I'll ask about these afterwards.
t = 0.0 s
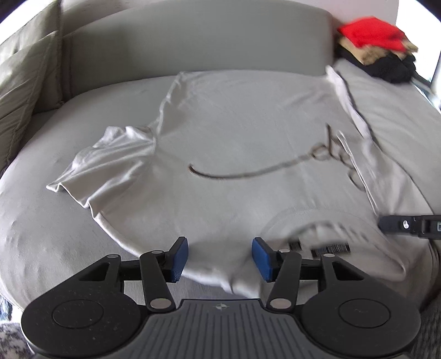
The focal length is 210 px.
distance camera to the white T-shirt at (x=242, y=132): 0.292 metres
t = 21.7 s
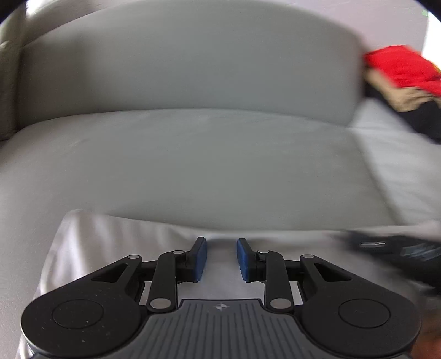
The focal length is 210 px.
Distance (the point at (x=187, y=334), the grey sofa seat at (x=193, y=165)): 0.195 metres
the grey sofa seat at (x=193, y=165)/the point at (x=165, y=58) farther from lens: the point at (x=165, y=58)
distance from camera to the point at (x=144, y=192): 0.196 metres
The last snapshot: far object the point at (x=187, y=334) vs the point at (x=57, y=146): the point at (x=57, y=146)
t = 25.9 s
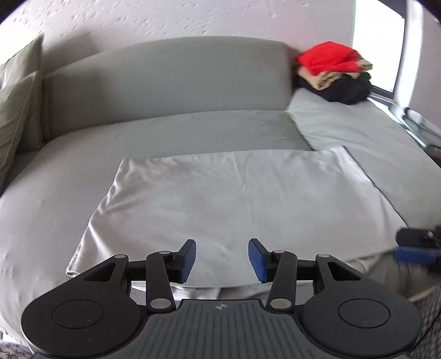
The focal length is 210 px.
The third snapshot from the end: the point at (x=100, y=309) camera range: 0.051 metres
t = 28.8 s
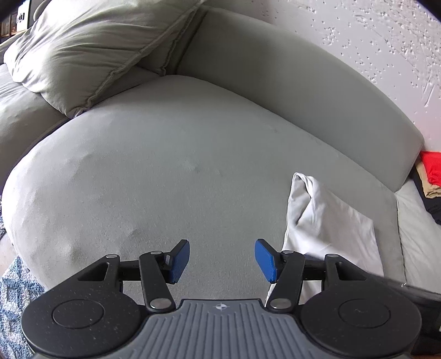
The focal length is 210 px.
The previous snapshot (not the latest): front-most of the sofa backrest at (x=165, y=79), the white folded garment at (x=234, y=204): the white folded garment
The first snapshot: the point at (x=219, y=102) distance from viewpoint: 0.360 metres
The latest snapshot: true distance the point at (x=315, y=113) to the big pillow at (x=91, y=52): 0.613 metres
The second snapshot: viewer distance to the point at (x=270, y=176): 0.220 metres
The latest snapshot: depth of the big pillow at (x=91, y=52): 0.307 metres
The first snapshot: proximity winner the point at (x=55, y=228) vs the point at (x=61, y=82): the point at (x=55, y=228)
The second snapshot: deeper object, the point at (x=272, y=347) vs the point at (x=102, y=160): the point at (x=102, y=160)
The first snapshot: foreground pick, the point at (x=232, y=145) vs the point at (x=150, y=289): the point at (x=150, y=289)
